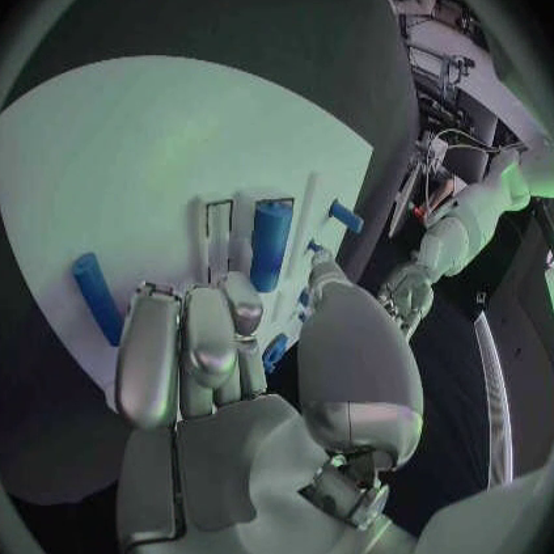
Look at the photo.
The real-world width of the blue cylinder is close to 0.026 metres.
